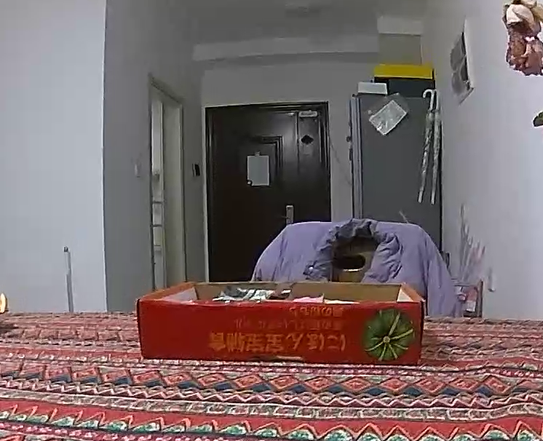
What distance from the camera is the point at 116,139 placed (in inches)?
128.10

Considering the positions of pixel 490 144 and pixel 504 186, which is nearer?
pixel 504 186

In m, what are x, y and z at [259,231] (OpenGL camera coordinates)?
(-0.112, -0.106, -5.104)

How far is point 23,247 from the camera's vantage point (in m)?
3.098

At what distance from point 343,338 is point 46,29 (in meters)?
3.256

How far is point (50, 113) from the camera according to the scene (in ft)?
10.128

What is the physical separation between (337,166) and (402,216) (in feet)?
6.037

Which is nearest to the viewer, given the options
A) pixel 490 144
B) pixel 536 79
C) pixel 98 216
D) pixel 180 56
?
pixel 536 79

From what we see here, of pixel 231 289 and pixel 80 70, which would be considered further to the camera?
pixel 80 70

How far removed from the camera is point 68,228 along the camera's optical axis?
3066 mm

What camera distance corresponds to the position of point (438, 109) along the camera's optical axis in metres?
3.209

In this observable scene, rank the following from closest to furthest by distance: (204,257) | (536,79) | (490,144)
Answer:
(536,79) < (490,144) < (204,257)

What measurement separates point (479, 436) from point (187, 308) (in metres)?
0.352

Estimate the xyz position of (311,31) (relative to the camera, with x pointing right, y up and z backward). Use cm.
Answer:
(35.9, 168.0, -456.2)

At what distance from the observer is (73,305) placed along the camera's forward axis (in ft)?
10.037

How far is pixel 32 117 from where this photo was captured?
3.103 metres

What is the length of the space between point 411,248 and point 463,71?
134.9 cm

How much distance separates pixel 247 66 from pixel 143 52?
1579 mm

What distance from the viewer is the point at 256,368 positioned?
54.9 centimetres

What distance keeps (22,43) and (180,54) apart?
1652 mm

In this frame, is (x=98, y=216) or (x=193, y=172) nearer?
(x=98, y=216)

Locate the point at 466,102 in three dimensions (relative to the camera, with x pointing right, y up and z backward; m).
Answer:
(0.925, 0.606, -2.459)

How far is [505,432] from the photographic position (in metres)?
0.342
